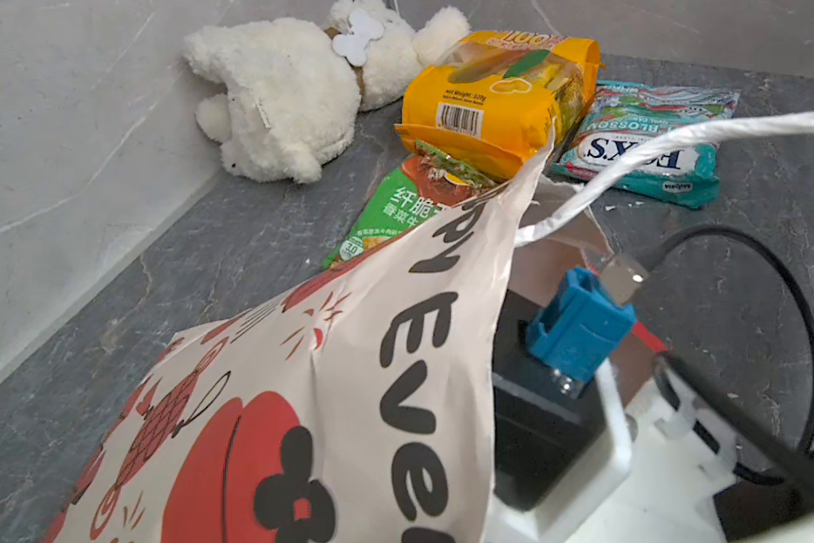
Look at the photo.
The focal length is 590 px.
the yellow packet @ [506, 93] measured width - 14.8 cm.
the yellow packet @ [506, 93] camera depth - 50.2 cm.
depth at the plush toy - 52.9 cm.
camera-to-teal packet @ [634, 111] distance - 51.9 cm.
Euclidean distance the yellow packet @ [506, 93] to the teal packet @ [634, 111] - 11.6 cm.
